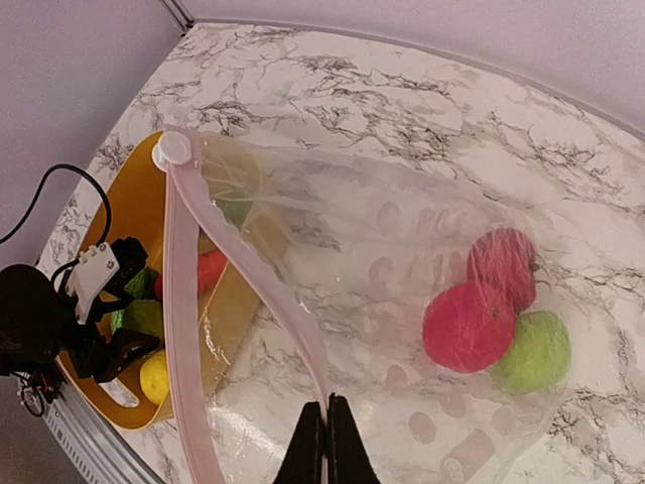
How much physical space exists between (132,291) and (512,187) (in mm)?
480

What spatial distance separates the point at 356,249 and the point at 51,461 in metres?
0.649

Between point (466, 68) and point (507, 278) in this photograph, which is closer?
point (507, 278)

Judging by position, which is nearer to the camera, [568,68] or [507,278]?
[507,278]

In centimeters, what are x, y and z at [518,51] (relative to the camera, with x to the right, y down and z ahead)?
(27.8, -25.4, 36.8)

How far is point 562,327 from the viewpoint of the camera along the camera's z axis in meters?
0.271

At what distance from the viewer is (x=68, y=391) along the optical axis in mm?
441

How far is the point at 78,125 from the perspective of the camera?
585mm

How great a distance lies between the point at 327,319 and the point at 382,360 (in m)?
0.074

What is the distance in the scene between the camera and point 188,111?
0.542m

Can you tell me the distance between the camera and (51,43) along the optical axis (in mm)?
462

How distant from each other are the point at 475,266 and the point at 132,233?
0.418m

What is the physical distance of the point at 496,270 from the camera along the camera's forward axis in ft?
1.041

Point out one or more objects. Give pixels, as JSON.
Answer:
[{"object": "zipper", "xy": [186, 303]}, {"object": "clear zip-top bag", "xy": [383, 242]}]

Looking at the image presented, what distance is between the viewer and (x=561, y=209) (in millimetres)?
326

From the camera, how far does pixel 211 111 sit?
1.723ft

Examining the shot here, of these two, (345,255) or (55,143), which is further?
(55,143)

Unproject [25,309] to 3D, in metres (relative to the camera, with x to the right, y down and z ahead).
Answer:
(-0.209, 0.050, 0.188)
